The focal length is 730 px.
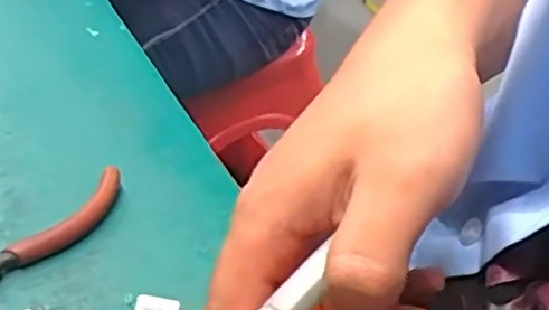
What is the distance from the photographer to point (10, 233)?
0.33 metres

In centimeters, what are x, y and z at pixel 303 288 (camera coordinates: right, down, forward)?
(0.9, 4.1, 22.5)

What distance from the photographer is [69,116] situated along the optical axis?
39.9 centimetres

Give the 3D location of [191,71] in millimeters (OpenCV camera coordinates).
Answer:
(-89, -90, 794)

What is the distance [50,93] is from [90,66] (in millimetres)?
35

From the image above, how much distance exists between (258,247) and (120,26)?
0.28 meters

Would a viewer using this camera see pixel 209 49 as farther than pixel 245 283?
Yes

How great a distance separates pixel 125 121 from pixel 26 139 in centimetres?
5.3

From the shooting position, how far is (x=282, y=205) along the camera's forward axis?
23.6 cm

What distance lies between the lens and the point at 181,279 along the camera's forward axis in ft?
1.03

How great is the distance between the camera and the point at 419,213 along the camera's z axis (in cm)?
21.3

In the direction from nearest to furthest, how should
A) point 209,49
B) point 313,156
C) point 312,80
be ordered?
point 313,156, point 209,49, point 312,80

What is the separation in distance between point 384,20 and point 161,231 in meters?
0.14

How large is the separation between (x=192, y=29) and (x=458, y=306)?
54.3 cm

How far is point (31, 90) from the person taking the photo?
0.42 metres

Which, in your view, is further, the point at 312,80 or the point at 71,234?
the point at 312,80

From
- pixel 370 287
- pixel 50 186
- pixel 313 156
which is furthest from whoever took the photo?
pixel 50 186

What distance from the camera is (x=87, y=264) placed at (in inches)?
12.46

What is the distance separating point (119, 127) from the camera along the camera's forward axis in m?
0.39

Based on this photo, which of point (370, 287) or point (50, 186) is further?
point (50, 186)

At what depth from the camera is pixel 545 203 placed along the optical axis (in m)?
0.26

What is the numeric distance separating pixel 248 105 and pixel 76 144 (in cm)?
56.4

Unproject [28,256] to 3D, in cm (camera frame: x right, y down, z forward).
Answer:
(-10.6, 4.4, 31.1)
